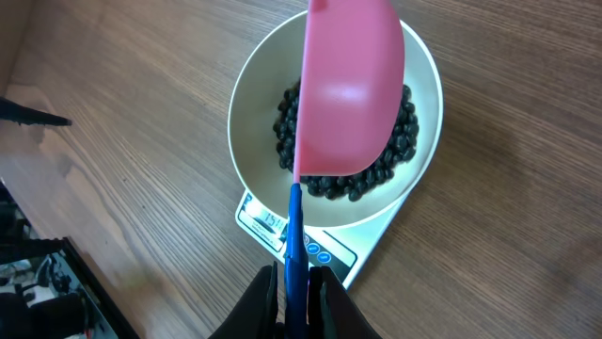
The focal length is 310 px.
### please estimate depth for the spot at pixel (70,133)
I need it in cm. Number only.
56.6

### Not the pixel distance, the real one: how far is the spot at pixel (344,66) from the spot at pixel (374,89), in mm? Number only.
13

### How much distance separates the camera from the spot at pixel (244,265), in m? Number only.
0.374

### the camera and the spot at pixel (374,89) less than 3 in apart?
Nope.

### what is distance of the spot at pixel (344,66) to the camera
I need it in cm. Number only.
10.7

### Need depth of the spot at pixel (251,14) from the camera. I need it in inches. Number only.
15.2

